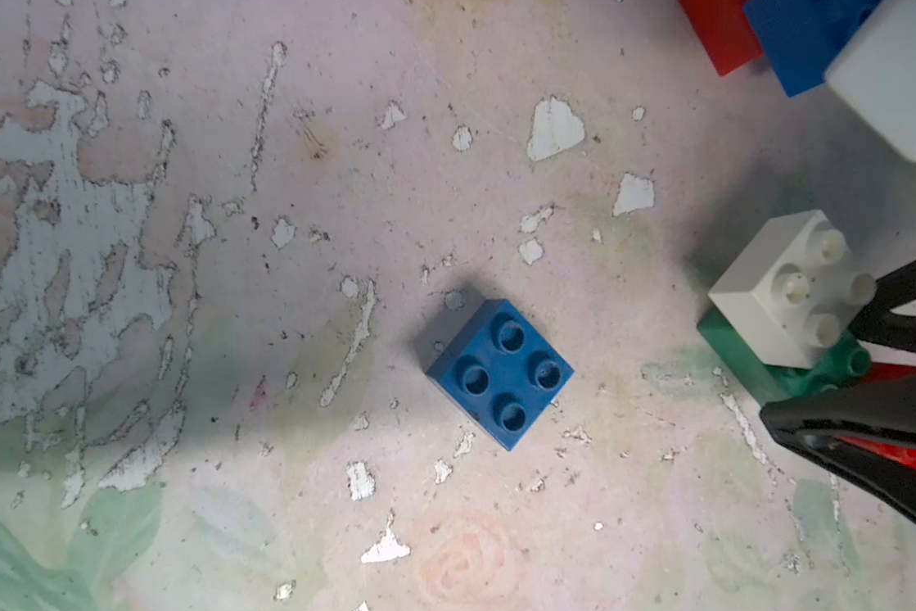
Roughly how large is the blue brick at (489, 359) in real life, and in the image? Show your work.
Real size ~ 3.4 cm
Edges: (459, 332), (544, 408)
Size in pixels = sqrt((544 - 459)**2 + (408 - 332)**2) = 114 px
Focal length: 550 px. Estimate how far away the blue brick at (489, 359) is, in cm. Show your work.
Distance from the camera = focal length * real size / size in pixels = 550 * 3.4 / 114 = 16.4 cm
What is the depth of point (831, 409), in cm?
15.5
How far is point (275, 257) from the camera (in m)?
0.168
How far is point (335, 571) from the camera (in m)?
0.181
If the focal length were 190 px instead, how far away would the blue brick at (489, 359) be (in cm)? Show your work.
Distance from the camera = focal length * real size / size in pixels = 190 * 3.4 / 114 = 5.7 cm
